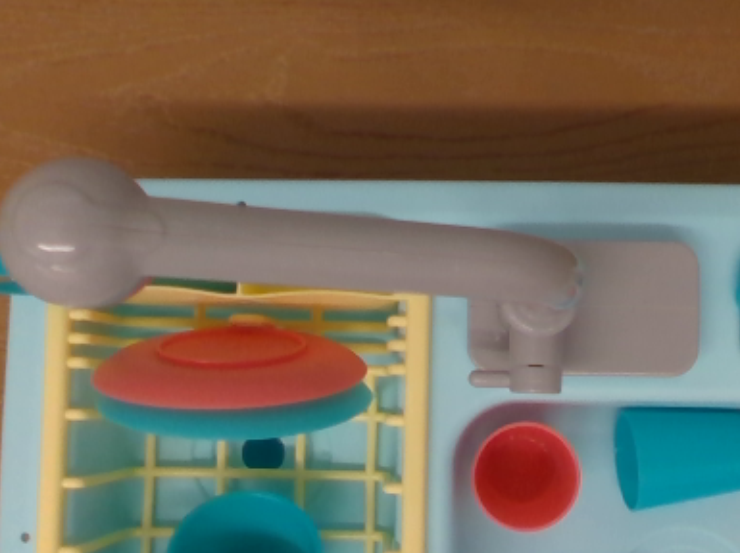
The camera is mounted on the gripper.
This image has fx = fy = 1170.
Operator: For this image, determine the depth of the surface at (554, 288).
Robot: 30.1 centimetres, roughly.
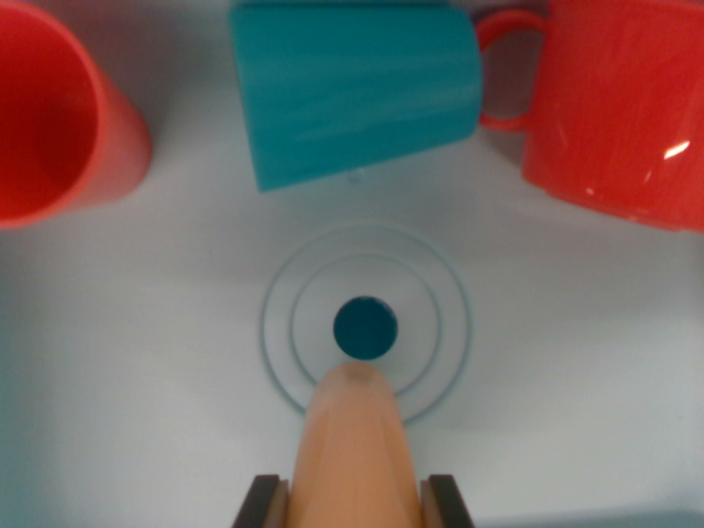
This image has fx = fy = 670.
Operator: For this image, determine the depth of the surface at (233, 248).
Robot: 18.3 centimetres, roughly.
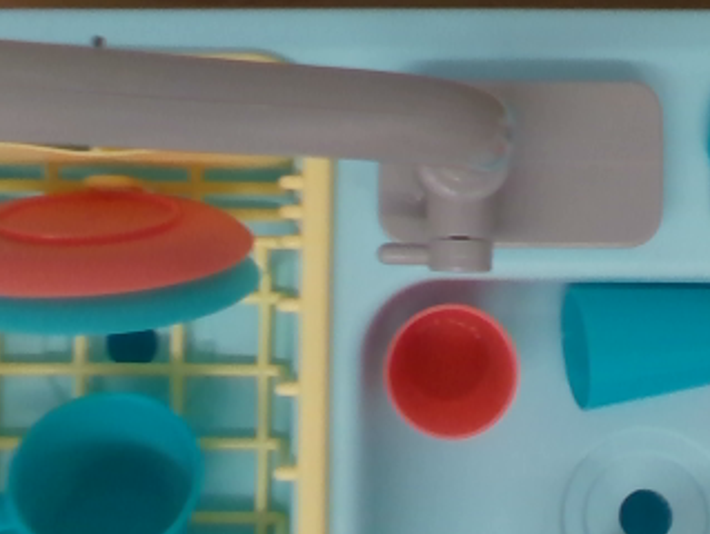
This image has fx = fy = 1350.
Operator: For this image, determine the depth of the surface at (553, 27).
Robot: 41.4 centimetres, roughly.
